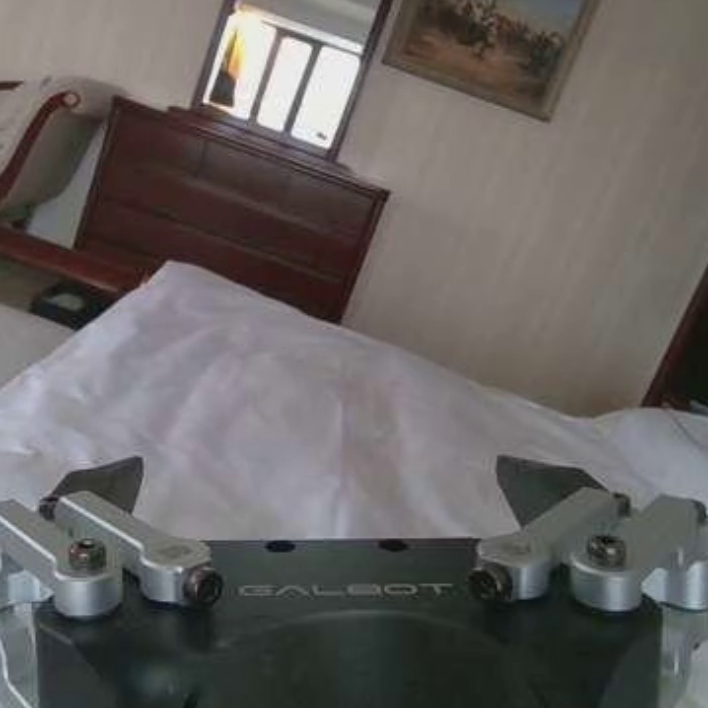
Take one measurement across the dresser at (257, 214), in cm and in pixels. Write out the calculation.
Physical span ≈ 115.7 cm
Opposite edges: (98, 167), (368, 248)
Span in pixels = √((368 - 98)² + (248 - 167)²) = 282 px
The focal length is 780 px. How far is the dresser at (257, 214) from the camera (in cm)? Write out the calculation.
Distance from the camera = focal length · physical span / span in pixels = 780 · 115.7 / 282 = 320.0 cm
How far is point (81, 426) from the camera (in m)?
0.87
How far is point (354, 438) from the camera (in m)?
1.08
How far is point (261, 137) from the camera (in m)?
3.48
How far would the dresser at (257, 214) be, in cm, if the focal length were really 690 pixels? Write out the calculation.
Distance from the camera = focal length · physical span / span in pixels = 690 · 115.7 / 282 = 283.1 cm
